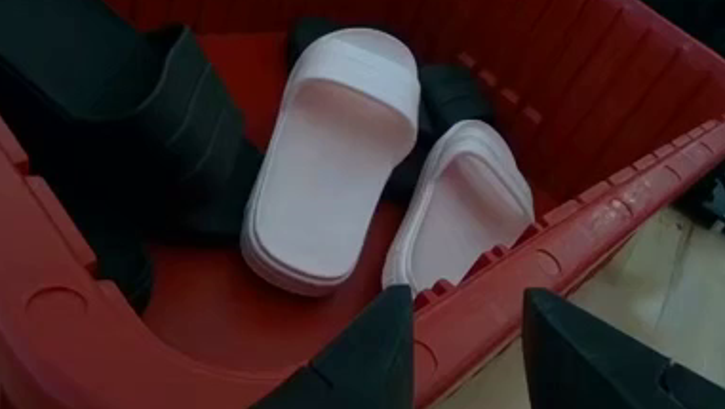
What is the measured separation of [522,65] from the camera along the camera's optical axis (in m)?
0.615

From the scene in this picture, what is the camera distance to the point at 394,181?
0.502 metres

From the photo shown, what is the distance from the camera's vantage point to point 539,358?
0.093m

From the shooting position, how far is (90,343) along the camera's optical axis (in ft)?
0.315

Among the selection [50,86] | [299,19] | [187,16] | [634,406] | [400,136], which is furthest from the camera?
[299,19]

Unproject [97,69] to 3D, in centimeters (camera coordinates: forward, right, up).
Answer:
(36.0, -14.8, 7.6)

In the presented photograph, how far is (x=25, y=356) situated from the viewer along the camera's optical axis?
0.300 feet

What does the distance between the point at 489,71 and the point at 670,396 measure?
0.609 metres

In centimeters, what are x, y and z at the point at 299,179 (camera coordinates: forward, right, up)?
(40.8, -4.0, 1.6)

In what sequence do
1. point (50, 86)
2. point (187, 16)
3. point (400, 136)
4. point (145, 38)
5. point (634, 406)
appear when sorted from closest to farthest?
1. point (634, 406)
2. point (50, 86)
3. point (145, 38)
4. point (400, 136)
5. point (187, 16)

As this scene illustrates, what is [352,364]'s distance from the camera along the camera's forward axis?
0.244 feet

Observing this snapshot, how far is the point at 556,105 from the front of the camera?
59.7 cm

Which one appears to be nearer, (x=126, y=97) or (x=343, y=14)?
(x=126, y=97)

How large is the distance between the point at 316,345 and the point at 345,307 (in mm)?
39

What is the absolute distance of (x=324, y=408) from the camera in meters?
0.064

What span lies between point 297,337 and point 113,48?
0.660 feet

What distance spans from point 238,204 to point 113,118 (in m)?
0.103

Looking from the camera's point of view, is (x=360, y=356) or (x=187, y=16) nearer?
(x=360, y=356)

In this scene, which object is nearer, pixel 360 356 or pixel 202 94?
pixel 360 356

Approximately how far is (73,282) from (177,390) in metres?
0.024

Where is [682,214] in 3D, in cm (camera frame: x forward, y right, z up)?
(72.8, 39.5, -1.2)

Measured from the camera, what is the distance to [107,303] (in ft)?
0.334

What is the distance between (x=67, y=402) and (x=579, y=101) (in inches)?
22.22
